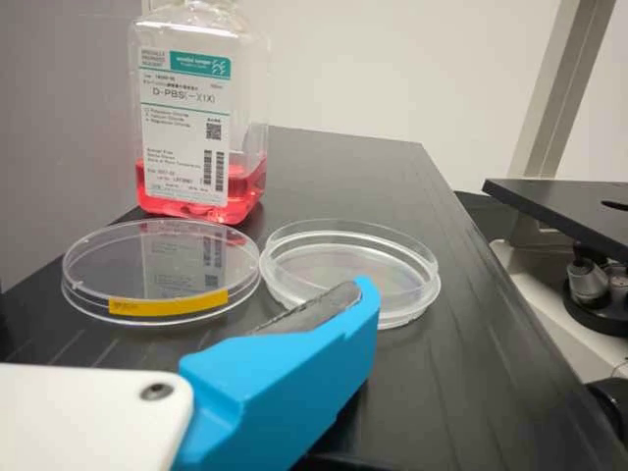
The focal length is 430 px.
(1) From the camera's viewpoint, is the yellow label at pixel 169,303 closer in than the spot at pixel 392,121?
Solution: yes
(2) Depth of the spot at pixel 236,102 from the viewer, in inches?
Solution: approx. 10.3 inches
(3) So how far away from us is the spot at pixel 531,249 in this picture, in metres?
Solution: approx. 0.401 metres
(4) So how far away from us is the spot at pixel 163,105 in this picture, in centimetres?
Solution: approx. 26.3 centimetres
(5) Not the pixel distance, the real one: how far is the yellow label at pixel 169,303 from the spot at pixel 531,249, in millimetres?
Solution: approx. 343 millimetres
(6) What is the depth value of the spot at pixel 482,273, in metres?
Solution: approx. 0.260 metres
